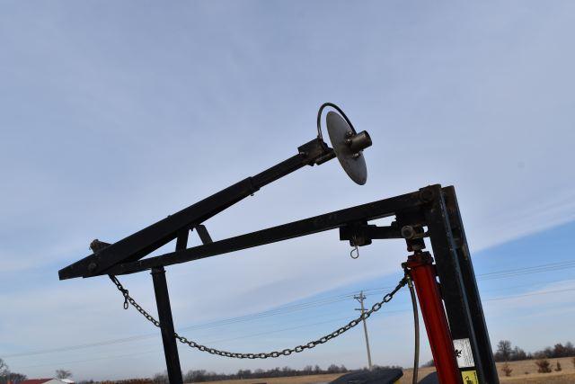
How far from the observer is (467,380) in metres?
3.41

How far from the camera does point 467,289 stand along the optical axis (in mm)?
3764

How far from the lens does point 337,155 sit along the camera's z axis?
431cm

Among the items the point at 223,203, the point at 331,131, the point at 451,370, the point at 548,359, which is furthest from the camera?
the point at 548,359

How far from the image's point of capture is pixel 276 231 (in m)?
4.40

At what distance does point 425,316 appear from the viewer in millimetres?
3664

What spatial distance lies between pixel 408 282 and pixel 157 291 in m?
2.66

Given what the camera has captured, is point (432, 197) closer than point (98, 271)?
Yes

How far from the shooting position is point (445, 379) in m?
3.50

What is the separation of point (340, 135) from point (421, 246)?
1289mm

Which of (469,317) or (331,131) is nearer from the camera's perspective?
(469,317)

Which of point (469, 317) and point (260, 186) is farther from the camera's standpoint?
point (260, 186)

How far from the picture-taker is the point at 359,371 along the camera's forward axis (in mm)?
5484

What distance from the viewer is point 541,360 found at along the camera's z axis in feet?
129

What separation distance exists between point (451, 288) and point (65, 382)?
3738 centimetres

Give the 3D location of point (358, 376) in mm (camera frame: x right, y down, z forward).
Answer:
(712, 1860, 5082)

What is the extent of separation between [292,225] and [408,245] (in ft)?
3.35

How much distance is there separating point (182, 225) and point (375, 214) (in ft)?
7.24

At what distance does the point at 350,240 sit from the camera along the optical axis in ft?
13.6

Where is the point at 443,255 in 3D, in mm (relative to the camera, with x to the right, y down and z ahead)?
(1103, 451, 3562)

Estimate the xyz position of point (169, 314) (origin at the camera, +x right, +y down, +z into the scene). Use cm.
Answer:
(-122, 126, 520)

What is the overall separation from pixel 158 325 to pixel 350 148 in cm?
272

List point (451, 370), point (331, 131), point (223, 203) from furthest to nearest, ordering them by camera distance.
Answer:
point (223, 203)
point (331, 131)
point (451, 370)
